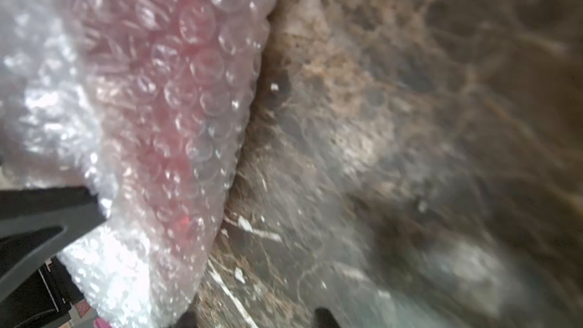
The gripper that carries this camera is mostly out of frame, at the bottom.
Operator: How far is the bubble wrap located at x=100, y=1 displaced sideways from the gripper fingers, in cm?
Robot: Left 3.5 centimetres
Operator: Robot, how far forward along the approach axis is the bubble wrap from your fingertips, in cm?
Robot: 1.1 centimetres
